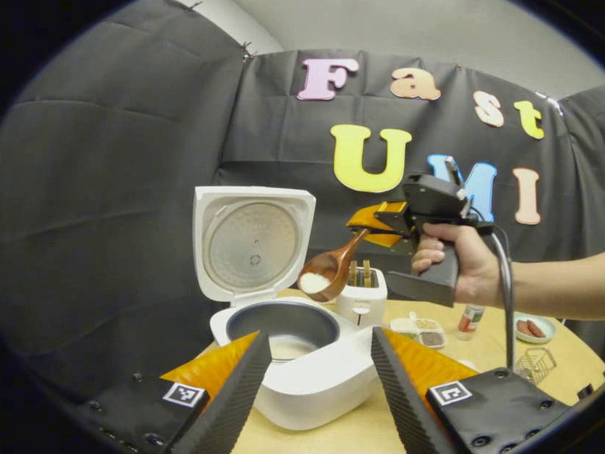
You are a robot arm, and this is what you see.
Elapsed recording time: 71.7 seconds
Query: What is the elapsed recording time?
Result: 71.7 seconds
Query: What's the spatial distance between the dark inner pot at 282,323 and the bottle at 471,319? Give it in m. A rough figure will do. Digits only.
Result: 0.54
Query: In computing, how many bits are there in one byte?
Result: Eight bits
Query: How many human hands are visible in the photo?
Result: One human hand is visible.
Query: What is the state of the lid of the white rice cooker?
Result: The lid of the rice cooker is open.
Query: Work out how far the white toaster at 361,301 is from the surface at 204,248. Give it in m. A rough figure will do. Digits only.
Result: 0.41
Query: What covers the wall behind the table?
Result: Black fabric or sheeting
